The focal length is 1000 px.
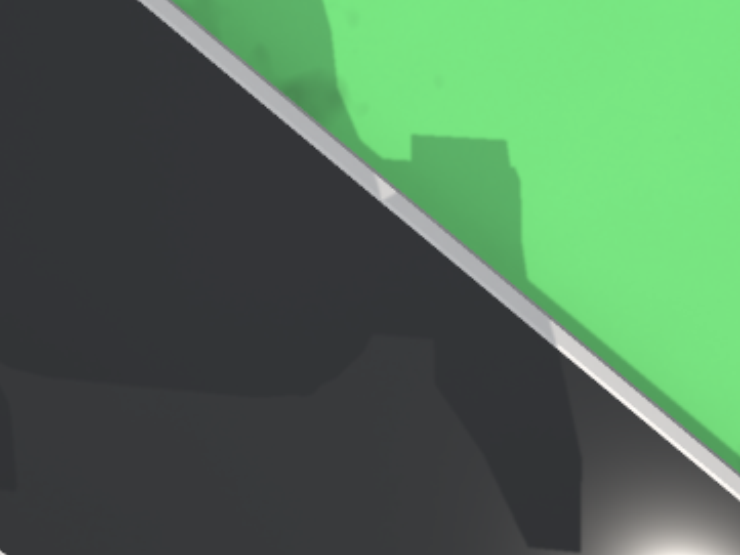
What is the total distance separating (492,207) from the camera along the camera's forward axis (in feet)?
0.415

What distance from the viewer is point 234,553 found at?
127mm

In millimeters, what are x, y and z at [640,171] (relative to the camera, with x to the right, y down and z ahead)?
(33, -13, 125)

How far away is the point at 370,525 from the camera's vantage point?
0.126 meters

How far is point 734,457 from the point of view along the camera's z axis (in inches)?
5.14

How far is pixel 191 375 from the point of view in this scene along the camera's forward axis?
0.124m

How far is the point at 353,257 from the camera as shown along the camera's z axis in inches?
4.73

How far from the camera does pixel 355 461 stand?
12.5 centimetres

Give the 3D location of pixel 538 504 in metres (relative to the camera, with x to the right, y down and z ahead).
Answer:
(0.020, 0.028, 0.124)

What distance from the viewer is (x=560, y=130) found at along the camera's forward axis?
0.125 metres
